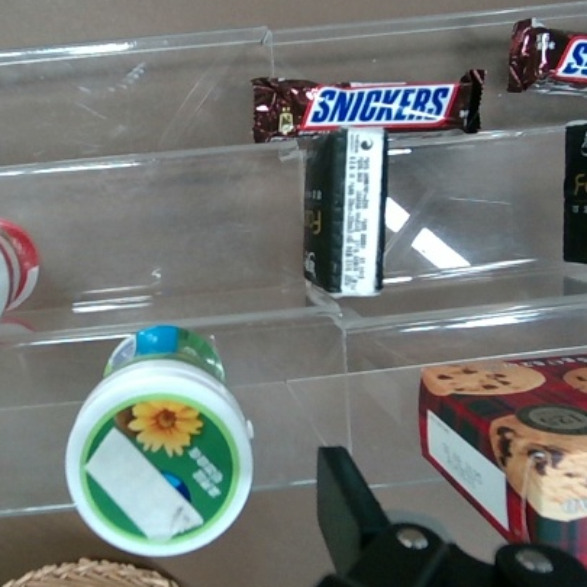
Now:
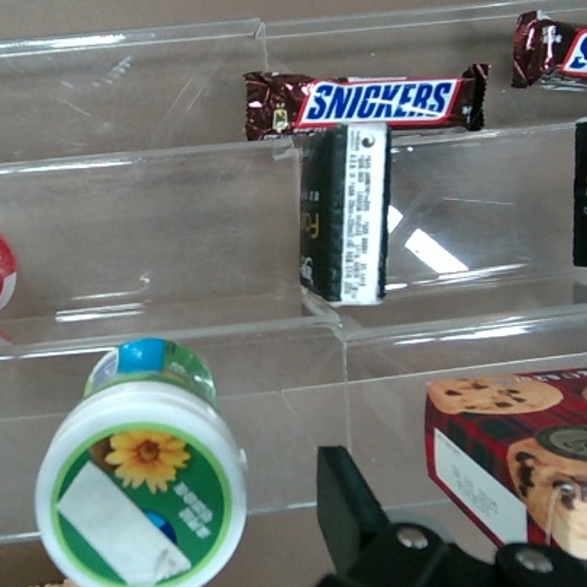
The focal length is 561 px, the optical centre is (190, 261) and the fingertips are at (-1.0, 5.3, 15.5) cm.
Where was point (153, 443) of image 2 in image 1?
[170, 412]
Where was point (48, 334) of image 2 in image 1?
[67, 323]
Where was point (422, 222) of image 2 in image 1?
[422, 220]
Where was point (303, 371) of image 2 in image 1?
[306, 358]
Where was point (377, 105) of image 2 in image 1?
[378, 108]
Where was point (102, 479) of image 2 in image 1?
[125, 443]
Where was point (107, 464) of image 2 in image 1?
[130, 430]
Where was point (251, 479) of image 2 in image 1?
[257, 453]
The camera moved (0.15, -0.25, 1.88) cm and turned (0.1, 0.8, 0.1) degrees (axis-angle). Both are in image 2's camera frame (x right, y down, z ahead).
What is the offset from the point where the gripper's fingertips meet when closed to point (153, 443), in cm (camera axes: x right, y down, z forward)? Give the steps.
Match in image 1: (170, 412)
Lens distortion: small
Without the rotation = (170, 412) rotated by (-0.1, -0.8, -0.1) degrees = (162, 413)
Disparity in y = 413 - 443 = -30 px
Pixels from centre = 413 - 261 = 152 px
Depth = (focal length × move down - pixels from centre × move ahead) / disparity = (561 × (-0.25) - 152 × 1.88) / (-30) = (-140.25 - 285.76) / (-30) = -426.01 / (-30) = 14.2 cm
Right of the camera = (x - centre x) × depth / focal length = (153 - 190) × 14.2 / 561 = -0.9 cm
Down from the camera = (y - centre y) × depth / focal length = (443 - 261) × 14.2 / 561 = 4.6 cm
Offset = (right, down, depth) - fingertips = (-0.9, 4.6, 14.2) - (-1.0, 5.3, 15.5) = (0.1, -0.7, -1.3) cm
Would the fingertips close on that exact spot? yes
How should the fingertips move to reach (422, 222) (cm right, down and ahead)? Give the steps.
Match in image 1: (422, 220)
Lens distortion: small
Without the rotation = (422, 220) rotated by (-0.1, -0.8, -0.1) degrees = (413, 221)
Disparity in x = 413 - 422 = -9 px, too small to triangulate
Depth ≈ 35.9 cm
Right of the camera = (x - centre x) × depth / focal length = (422 - 190) × 35.9 / 561 = 14.8 cm
Down from the camera = (y - centre y) × depth / focal length = (222 - 261) × 35.9 / 561 = -2.5 cm
Offset = (right, down, depth) - fingertips = (14.8, -2.5, 35.9) - (-1.0, 5.3, 15.5) = (15.8, -7.8, 20.4) cm
Would the fingertips close on that exact spot? no
